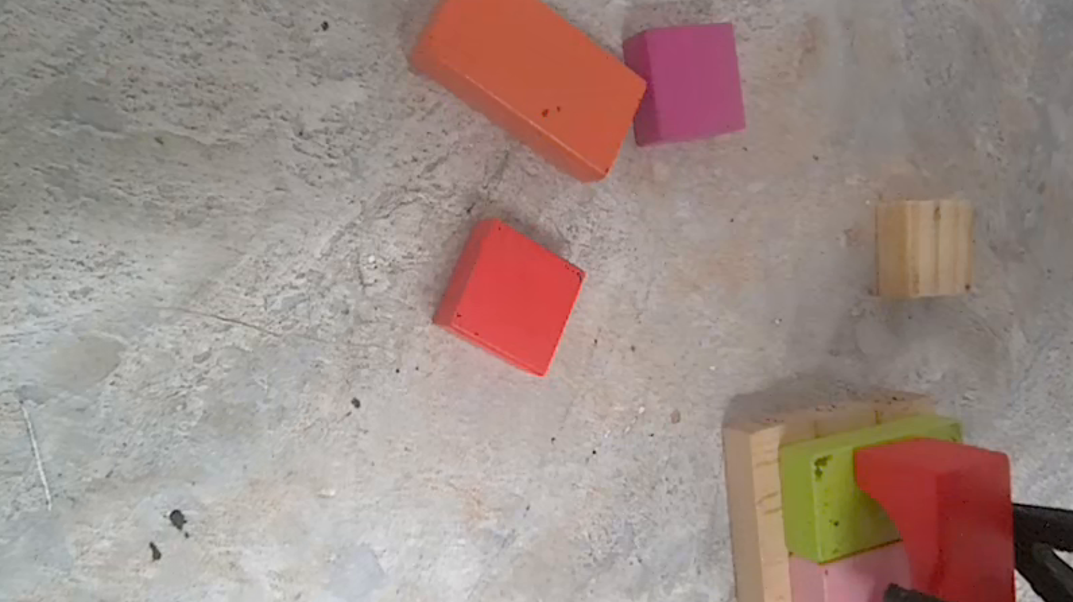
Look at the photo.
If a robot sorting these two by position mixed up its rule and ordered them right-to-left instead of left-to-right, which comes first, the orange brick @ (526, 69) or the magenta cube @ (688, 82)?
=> the magenta cube
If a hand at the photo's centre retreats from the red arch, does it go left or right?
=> left
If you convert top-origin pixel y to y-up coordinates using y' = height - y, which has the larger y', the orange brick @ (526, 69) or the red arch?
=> the orange brick
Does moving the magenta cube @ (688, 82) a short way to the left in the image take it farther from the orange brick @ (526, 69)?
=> no
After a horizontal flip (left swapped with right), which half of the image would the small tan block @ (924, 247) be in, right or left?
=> left
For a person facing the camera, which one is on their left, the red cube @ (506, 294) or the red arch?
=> the red arch
